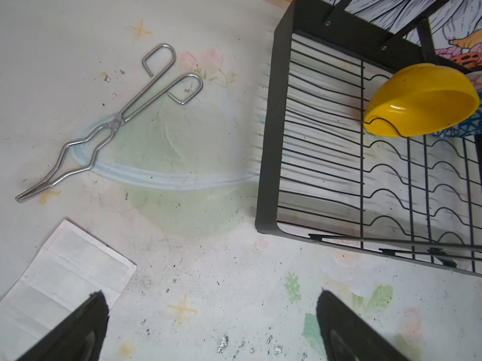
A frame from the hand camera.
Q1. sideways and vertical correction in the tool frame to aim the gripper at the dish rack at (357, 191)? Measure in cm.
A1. In the tool frame, pointing the fingers straight at the dish rack at (357, 191) calls for a shift of 22.0 cm right and 6.6 cm down.

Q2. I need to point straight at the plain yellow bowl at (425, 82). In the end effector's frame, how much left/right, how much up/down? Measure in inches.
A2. The gripper should go 9.8 in right and 2.9 in up.

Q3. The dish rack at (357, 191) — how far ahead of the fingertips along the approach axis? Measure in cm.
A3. About 21.9 cm.

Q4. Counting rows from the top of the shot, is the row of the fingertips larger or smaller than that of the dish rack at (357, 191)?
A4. The row number is larger for the fingertips.

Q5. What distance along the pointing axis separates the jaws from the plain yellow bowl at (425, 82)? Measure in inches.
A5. Roughly 8.1 in.

